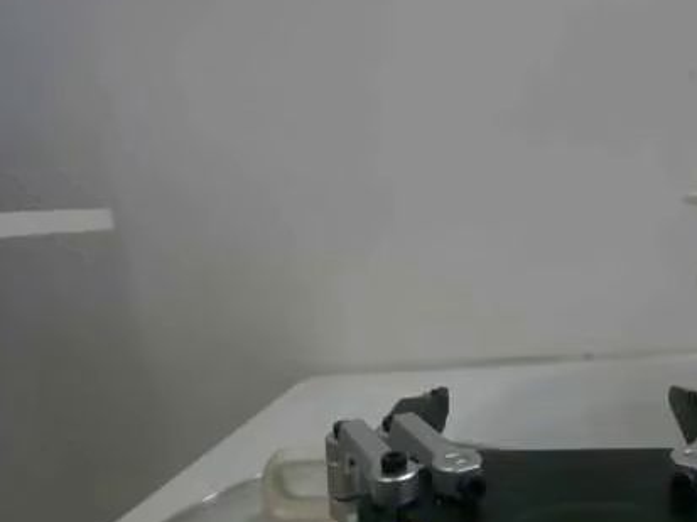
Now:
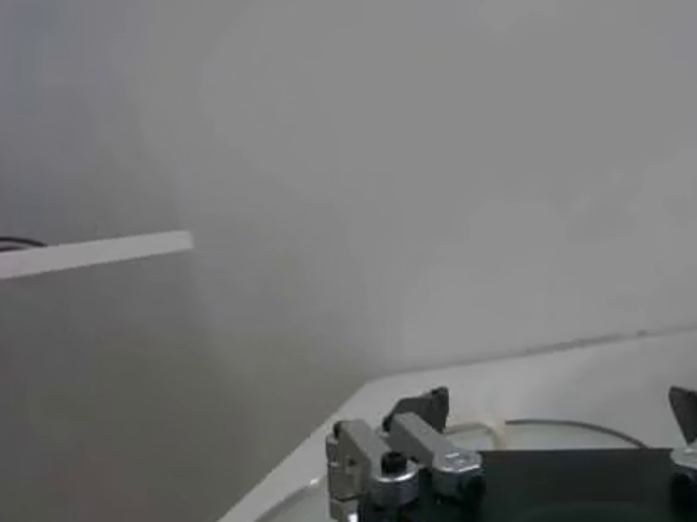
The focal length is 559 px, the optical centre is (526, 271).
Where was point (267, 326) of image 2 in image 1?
[198, 313]
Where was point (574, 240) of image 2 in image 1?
[529, 255]
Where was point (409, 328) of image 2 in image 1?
[350, 328]
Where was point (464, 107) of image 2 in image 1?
[430, 107]
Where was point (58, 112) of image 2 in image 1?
out of view
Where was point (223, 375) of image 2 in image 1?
[145, 360]
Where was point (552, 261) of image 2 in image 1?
[505, 274]
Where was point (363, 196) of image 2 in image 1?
[314, 187]
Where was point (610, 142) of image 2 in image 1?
[574, 160]
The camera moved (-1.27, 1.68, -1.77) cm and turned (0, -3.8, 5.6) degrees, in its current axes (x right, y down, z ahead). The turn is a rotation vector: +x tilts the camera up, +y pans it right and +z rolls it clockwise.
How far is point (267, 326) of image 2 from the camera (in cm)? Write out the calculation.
Match in image 1: (198, 313)
Lens distortion: small
With the camera's turn undone = (198, 313) rotated by (0, 3.8, -5.6) degrees = (251, 340)
Disparity in x = 251 - 267 = -16 px
Pixels from centre = 251 - 526 = -275 px
Depth = (focal length · move right - pixels from centre · move ahead) / disparity = (559 · (-1.27) - (-275) · (-1.77)) / (-16) = (-709.93 - 486.75) / (-16) = -1196.68 / (-16) = 74.8 cm
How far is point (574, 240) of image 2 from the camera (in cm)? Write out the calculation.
Match in image 1: (529, 255)
Lens distortion: small
With the camera's turn undone = (529, 255) rotated by (0, 3.8, -5.6) degrees = (565, 253)
Disparity in y = 253 - 240 = 13 px
Pixels from centre = 253 - 271 = -18 px
Depth = (focal length · move down - pixels from centre · move ahead) / disparity = (559 · 1.68 - (-18) · (-1.77)) / 13 = (939.12 - 31.86) / 13 = 907.26 / 13 = 69.8 cm
